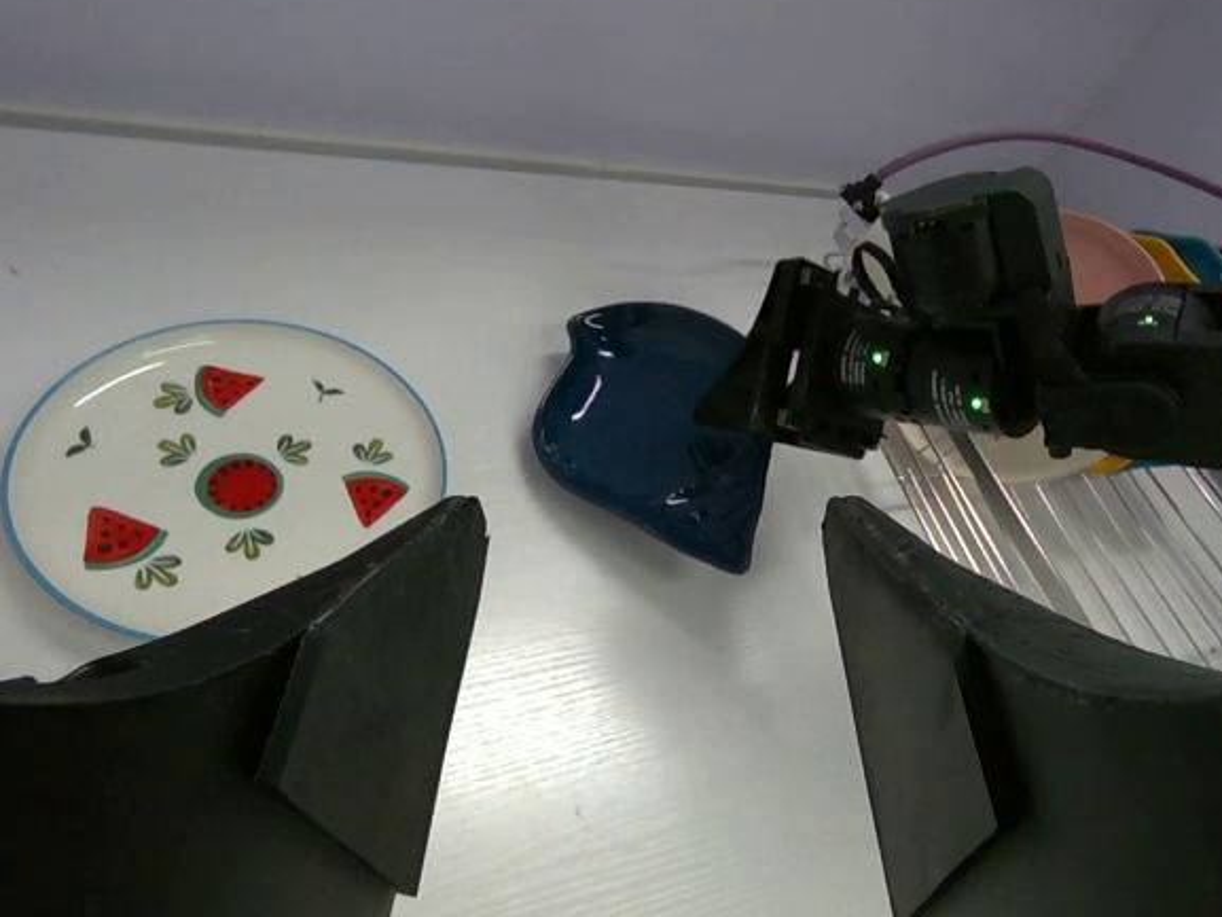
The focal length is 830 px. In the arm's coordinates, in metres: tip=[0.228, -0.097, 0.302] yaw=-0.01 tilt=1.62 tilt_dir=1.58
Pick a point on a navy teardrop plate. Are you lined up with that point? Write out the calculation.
Navy teardrop plate: at (619, 441)
Where the gripper would land if lowered vertically: (442, 884)
Gap right in the picture: about 0.060 m
Gap up in the picture: about 0.254 m
Picture right, in the arm's axes = (cos(yaw), sin(yaw)) = (cos(-0.01), sin(-0.01)) = (1.000, -0.010)
Picture up, in the arm's axes = (-sin(yaw), cos(yaw)) = (0.010, 1.000)
Move = gap right * picture right + gap up * picture up = 0.060 * (1.000, -0.010) + 0.254 * (0.010, 1.000) = (0.063, 0.253) m
Target = tip + move = (0.228, -0.097) + (0.063, 0.253) = (0.291, 0.156) m
Distance to move = sqrt(0.063^2 + 0.253^2) = 0.261 m
Lined up (within 0.02 m)? 0.261 >= 0.02, so no
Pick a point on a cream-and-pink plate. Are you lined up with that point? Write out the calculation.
Cream-and-pink plate: at (208, 462)
Where the gripper would land if lowered vertically: (442, 884)
Gap right in the picture: about -0.157 m
Gap up in the picture: about 0.182 m
Picture right, in the arm's axes = (cos(yaw), sin(yaw)) = (cos(-0.01), sin(-0.01)) = (1.000, -0.010)
Picture up, in the arm's axes = (-sin(yaw), cos(yaw)) = (0.010, 1.000)
Move = gap right * picture right + gap up * picture up = -0.157 * (1.000, -0.010) + 0.182 * (0.010, 1.000) = (-0.155, 0.184) m
Target = tip + move = (0.228, -0.097) + (-0.155, 0.184) = (0.073, 0.087) m
Distance to move = sqrt((-0.155)^2 + 0.184^2) = 0.241 m
Lined up (within 0.02 m)? 0.241 >= 0.02, so no
